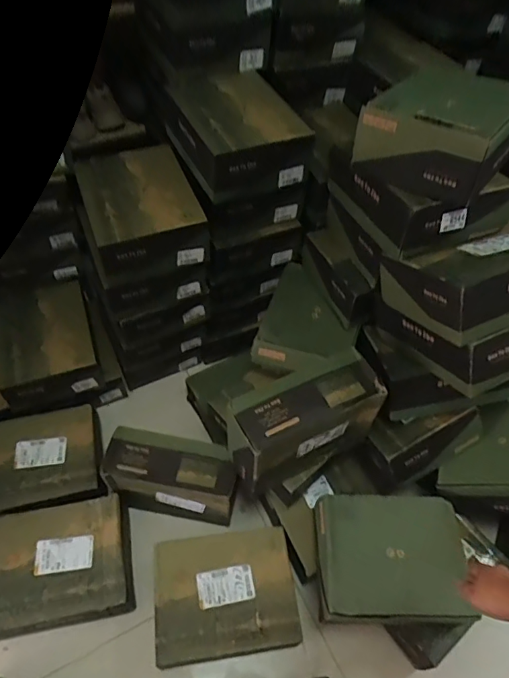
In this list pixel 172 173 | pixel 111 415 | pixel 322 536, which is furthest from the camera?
pixel 111 415

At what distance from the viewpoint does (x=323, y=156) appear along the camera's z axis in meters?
1.180

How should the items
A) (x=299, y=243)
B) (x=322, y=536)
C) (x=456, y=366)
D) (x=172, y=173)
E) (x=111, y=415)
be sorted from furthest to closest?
(x=111, y=415), (x=299, y=243), (x=172, y=173), (x=322, y=536), (x=456, y=366)

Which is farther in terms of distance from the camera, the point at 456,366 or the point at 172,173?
the point at 172,173

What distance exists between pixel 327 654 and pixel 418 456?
1.780 ft

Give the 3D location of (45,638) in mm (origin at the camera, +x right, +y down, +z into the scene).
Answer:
(-511, 733, 1174)

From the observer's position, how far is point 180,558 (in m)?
1.167

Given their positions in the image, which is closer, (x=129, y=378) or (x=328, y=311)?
(x=328, y=311)

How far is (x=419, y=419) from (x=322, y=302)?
38.8 centimetres

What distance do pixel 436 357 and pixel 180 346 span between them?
2.522ft

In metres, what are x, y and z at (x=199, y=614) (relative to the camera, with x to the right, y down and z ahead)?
(-0.126, 0.625, 1.088)

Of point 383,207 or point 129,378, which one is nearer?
point 383,207

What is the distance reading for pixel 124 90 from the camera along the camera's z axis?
1.516 meters

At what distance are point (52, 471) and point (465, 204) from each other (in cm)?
118.5

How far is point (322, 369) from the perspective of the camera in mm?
1203

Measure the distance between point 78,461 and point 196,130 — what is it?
89.3cm

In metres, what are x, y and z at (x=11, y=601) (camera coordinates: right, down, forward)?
(-0.546, 0.588, 1.076)

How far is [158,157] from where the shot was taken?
48.80 inches

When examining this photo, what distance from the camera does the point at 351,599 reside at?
101.4cm

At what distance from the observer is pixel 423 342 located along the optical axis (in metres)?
1.052

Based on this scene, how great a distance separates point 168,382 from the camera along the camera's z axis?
1539mm

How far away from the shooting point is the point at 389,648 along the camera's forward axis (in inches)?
47.08

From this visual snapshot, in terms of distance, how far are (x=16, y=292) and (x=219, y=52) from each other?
2.888ft
